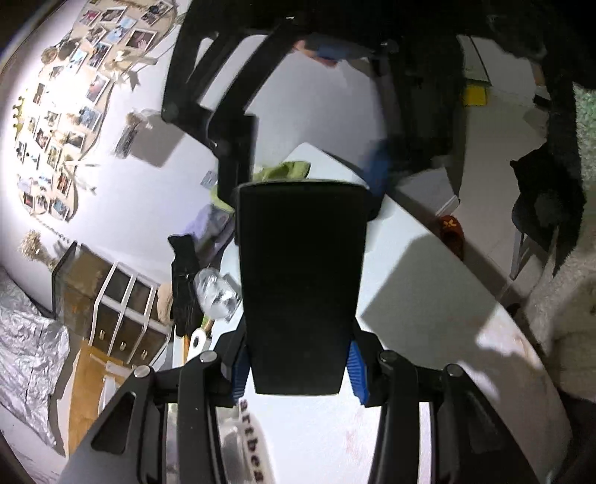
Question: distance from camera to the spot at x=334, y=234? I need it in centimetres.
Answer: 8.8 centimetres.

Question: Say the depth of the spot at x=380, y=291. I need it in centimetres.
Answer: The camera is 24.3 centimetres from the spot at x=380, y=291.

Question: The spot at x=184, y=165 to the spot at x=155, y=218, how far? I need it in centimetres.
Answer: About 20.6 centimetres.

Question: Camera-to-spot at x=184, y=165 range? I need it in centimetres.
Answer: Looks like 57.6 centimetres.

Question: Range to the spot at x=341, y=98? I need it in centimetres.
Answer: Roughly 57.8 centimetres from the viewpoint.

